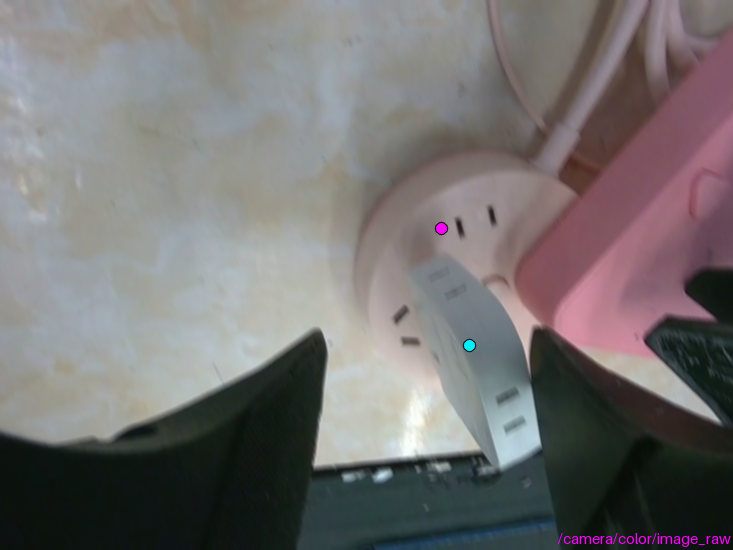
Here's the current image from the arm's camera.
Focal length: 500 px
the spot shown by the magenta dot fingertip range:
45 mm
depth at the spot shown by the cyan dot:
140 mm
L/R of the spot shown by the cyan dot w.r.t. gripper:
right
